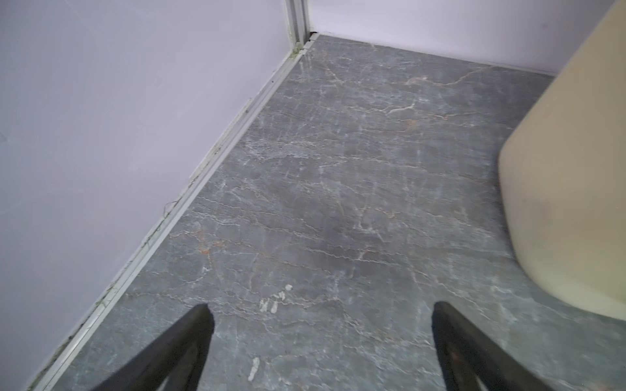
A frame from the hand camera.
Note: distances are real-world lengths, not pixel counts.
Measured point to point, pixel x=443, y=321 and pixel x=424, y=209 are nineteen centimetres apart.
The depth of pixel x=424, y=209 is twenty-five centimetres.
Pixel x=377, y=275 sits twenty-two centimetres from the camera.
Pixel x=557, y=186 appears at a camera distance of seventeen centimetres.
